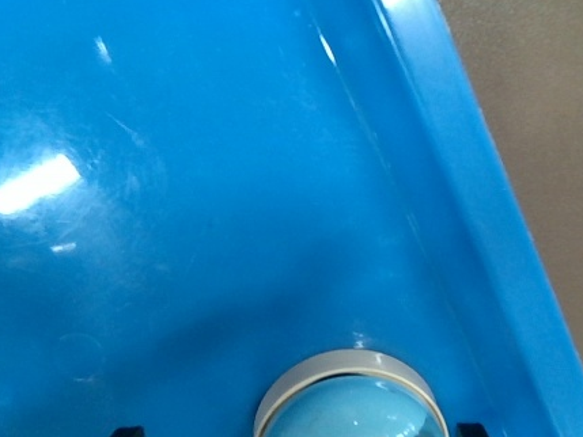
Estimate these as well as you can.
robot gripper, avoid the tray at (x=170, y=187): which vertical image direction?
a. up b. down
b.

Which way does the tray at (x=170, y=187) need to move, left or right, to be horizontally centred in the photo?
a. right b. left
a.

